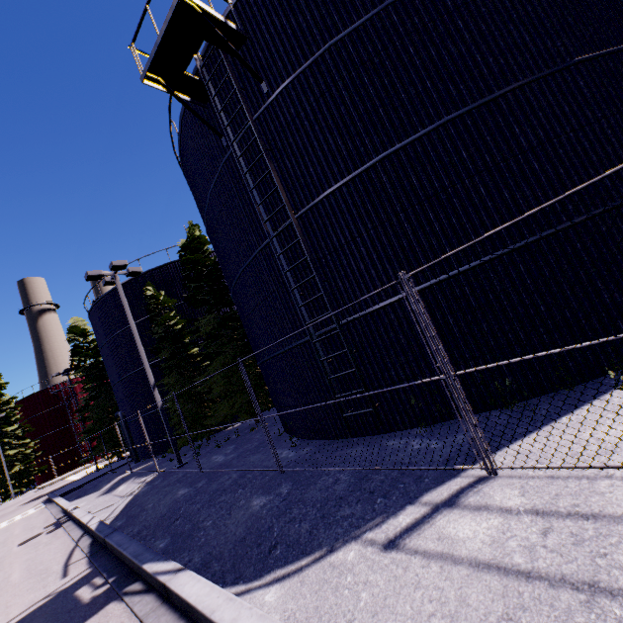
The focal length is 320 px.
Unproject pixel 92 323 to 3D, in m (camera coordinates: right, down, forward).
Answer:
(-17.65, 0.99, 25.32)

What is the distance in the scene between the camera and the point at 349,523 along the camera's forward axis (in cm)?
495

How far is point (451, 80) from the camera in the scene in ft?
22.6

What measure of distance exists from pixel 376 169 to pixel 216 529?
895 centimetres

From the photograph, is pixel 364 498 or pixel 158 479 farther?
pixel 158 479

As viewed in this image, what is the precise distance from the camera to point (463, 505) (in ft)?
13.7

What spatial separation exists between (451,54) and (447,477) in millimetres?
8445

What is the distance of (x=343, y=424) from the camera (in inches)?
342

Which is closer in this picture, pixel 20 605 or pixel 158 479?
pixel 20 605

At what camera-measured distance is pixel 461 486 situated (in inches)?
178

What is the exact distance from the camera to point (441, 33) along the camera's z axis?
7.00 metres

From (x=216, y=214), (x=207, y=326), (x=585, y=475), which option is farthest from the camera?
(x=207, y=326)

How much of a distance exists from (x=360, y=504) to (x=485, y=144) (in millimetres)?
7446

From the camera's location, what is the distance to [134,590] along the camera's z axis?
17.8 feet

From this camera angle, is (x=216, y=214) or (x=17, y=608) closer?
(x=17, y=608)

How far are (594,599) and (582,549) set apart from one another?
47 cm

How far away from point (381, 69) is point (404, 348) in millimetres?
6410

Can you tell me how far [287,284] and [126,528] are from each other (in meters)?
9.33

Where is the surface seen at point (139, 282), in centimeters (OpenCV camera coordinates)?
(-1215, -207, 2228)

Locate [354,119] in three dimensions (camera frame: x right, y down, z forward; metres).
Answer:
(1.01, -4.54, 7.50)

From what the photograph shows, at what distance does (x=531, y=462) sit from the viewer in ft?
14.5

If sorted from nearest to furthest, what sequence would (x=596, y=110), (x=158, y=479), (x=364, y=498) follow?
1. (x=364, y=498)
2. (x=596, y=110)
3. (x=158, y=479)

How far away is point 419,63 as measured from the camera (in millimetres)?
7031
